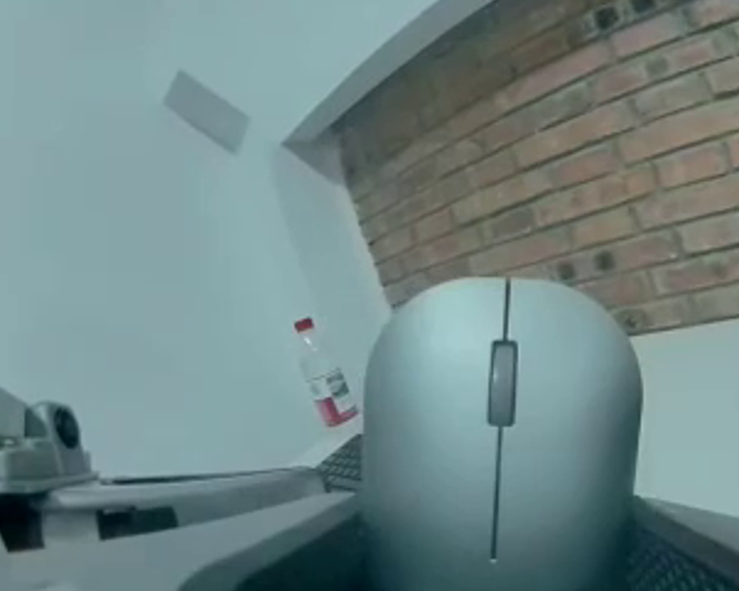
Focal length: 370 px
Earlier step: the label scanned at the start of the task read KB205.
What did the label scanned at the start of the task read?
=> The label read KB205.
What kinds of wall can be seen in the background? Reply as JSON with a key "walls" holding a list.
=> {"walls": ["exposed brick", "plain pale wall"]}
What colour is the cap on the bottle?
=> Red
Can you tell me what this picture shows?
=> A computer mouse is seen close up in front of the camera, with a bottle, a pale wall and an area of exposed brick behind it.
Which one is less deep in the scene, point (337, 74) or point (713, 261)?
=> Point (713, 261) sits closer.
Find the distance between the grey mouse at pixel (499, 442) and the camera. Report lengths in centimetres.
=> It's about 7 cm away.
